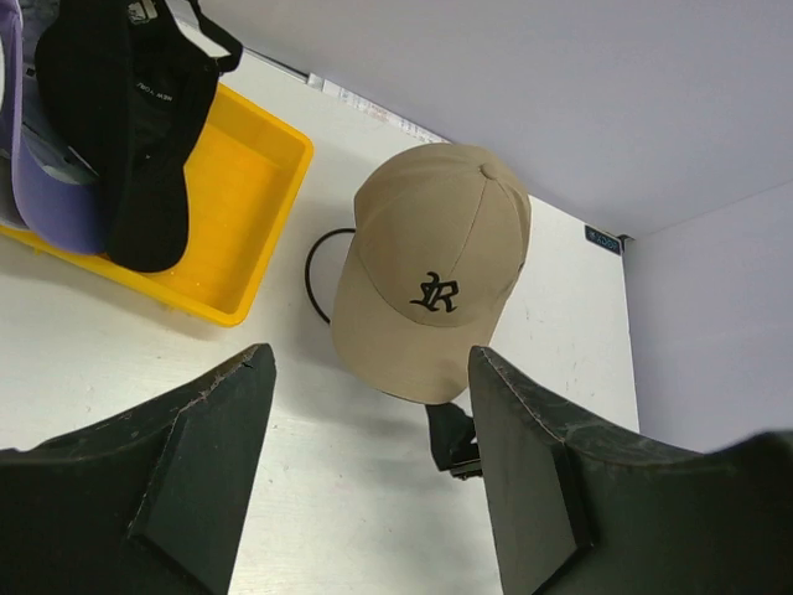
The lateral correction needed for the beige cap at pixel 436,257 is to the right.
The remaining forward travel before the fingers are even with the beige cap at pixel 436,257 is 195 mm.
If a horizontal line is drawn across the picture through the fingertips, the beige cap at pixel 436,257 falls above it.
